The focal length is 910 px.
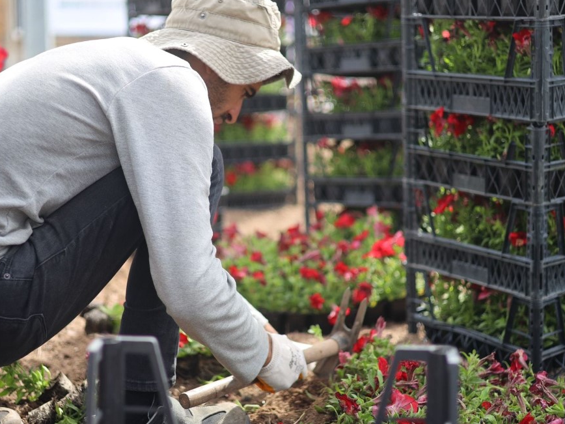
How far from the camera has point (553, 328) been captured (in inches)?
120

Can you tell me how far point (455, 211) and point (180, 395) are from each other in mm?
1261

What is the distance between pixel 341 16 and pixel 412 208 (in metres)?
1.96

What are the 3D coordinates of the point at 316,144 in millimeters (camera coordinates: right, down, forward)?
(195, -395, 5291)

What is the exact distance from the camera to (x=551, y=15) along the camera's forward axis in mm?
2756

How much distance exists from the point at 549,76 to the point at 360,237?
6.05 ft

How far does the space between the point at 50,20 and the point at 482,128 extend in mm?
6488

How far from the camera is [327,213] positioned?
5.21 metres

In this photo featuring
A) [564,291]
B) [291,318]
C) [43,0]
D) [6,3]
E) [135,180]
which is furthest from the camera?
[6,3]

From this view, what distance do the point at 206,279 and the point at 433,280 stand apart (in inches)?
64.1

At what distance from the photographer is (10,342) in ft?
7.36

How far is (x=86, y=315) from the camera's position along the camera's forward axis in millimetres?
3590

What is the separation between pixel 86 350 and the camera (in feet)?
11.0

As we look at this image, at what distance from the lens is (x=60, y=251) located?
224 cm

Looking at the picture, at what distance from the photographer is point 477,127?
3122 millimetres

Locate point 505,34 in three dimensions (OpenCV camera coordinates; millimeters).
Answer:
(727, -578, 2986)

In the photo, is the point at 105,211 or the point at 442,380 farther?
the point at 105,211

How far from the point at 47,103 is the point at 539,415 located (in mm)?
1504

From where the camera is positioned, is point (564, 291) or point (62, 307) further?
point (564, 291)

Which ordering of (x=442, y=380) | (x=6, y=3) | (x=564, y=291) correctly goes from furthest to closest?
1. (x=6, y=3)
2. (x=564, y=291)
3. (x=442, y=380)

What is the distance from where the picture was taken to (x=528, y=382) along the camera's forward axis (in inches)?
105

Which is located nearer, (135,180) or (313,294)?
(135,180)

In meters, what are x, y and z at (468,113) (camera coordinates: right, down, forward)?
(0.62, -0.33, 3.04)
